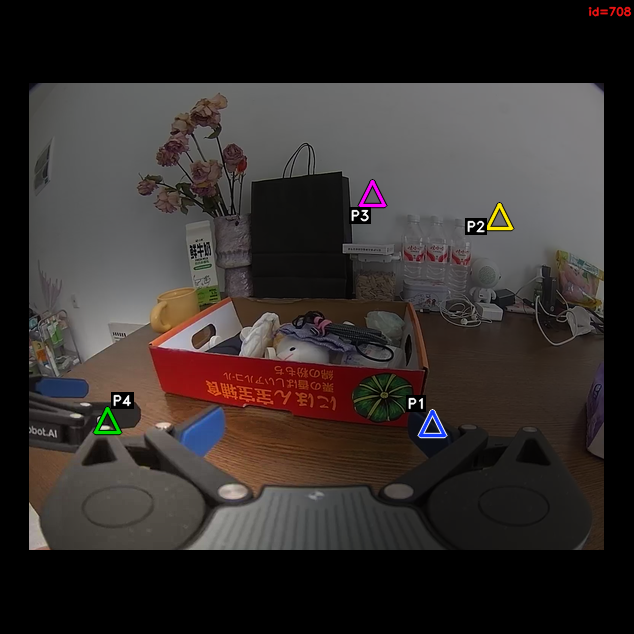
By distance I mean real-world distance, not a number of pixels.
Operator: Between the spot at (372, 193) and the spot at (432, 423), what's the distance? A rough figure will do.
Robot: around 0.70 meters
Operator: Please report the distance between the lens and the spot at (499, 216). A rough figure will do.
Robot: around 0.60 meters
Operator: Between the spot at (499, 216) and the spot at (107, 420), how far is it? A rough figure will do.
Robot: around 0.85 meters
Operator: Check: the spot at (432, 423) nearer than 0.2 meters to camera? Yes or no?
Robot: yes
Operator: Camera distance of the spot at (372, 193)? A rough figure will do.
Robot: around 0.69 meters
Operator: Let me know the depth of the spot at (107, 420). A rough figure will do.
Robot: around 0.13 meters
